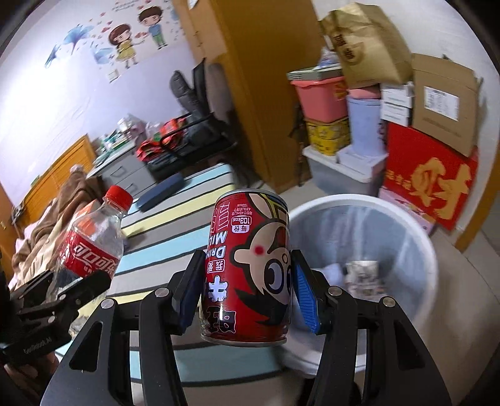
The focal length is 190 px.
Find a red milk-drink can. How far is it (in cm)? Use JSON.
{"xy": [248, 265], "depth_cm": 8.5}
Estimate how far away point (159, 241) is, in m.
0.336
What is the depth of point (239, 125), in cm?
98.7
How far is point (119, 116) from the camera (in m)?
1.134
